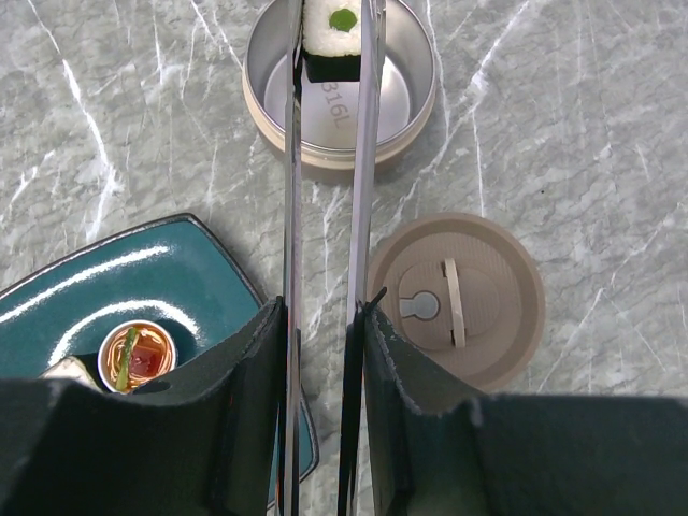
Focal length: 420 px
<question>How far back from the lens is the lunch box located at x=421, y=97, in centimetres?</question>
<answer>24.9 cm</answer>
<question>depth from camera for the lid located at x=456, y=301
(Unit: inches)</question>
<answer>10.3 in</answer>
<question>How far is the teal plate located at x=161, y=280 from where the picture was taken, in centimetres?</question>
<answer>25.3 cm</answer>
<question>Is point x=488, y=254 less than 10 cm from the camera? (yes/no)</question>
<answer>No</answer>
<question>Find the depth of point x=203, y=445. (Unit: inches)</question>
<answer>2.5 in</answer>
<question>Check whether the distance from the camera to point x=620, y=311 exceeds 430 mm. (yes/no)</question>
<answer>No</answer>
